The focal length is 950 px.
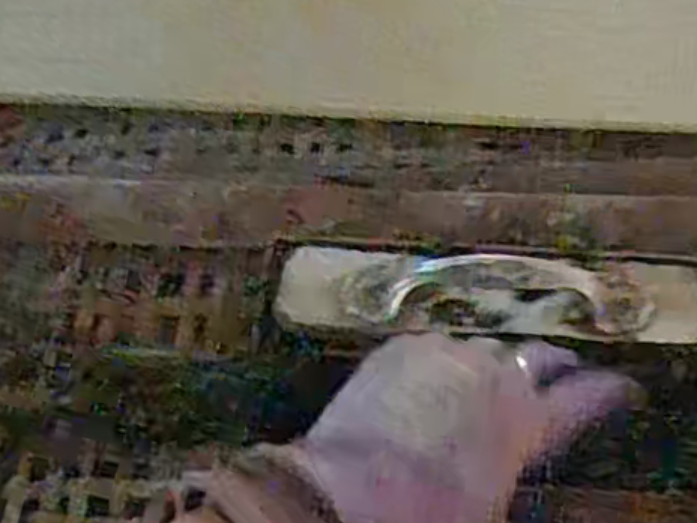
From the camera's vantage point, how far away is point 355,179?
1.852 ft

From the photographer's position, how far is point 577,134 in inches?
24.05

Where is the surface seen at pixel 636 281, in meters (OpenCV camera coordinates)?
(0.140, 0.010, 0.459)

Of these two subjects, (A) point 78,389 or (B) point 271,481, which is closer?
(B) point 271,481

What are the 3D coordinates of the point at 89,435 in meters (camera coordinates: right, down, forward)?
(-0.131, 0.088, 0.481)

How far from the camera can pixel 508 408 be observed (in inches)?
13.82

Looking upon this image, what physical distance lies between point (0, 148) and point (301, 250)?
0.869 feet

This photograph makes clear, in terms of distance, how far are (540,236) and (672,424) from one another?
0.11 m

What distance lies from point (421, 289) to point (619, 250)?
105 mm

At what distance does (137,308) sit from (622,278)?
253mm

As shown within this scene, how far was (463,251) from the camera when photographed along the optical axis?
470 millimetres

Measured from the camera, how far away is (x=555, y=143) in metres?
0.60

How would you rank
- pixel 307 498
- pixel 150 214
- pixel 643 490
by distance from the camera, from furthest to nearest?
pixel 150 214, pixel 643 490, pixel 307 498

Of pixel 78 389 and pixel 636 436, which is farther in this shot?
pixel 78 389

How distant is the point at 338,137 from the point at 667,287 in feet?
0.79

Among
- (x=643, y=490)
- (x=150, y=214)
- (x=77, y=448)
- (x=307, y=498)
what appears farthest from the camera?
(x=150, y=214)

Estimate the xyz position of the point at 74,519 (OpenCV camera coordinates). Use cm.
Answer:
(-13.4, 12.6, 46.7)

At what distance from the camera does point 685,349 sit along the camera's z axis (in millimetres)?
443

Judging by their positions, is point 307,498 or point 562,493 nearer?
point 307,498

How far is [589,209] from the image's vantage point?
50.5 centimetres

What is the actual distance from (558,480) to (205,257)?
8.72 inches

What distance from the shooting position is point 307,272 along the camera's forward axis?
474mm

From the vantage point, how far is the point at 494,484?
1.141 ft
